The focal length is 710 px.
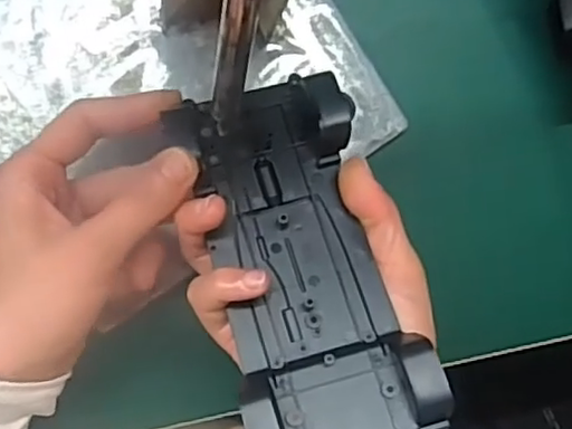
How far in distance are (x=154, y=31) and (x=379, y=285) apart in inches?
6.84

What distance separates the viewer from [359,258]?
12.28 inches

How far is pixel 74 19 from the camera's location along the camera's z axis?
14.32 inches

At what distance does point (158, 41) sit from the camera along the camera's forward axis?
0.37 m

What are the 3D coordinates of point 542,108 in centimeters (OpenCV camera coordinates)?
(13.7, -5.5, 39.8)

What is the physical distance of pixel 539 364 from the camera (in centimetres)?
83.8

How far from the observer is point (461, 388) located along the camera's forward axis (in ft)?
2.75

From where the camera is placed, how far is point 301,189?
0.32 metres

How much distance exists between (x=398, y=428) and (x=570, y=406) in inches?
25.56

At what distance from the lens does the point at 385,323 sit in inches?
11.82

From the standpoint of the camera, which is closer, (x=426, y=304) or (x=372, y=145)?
(x=426, y=304)

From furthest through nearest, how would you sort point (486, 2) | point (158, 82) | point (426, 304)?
point (486, 2), point (158, 82), point (426, 304)

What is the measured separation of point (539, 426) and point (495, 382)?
0.07m

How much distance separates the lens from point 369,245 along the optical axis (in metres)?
0.31

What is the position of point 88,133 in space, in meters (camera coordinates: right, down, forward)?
(-0.089, -0.036, 0.319)

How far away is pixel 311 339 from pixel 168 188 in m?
0.09

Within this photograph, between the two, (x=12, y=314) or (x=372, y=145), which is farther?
(x=372, y=145)

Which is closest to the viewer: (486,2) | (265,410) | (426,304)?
(265,410)

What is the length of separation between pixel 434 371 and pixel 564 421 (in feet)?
2.13

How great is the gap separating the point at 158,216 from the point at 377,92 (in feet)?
0.49

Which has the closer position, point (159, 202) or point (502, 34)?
point (159, 202)

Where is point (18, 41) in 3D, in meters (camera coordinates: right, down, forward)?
(-0.135, -0.086, 0.359)

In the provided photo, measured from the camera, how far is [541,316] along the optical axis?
1.304 ft
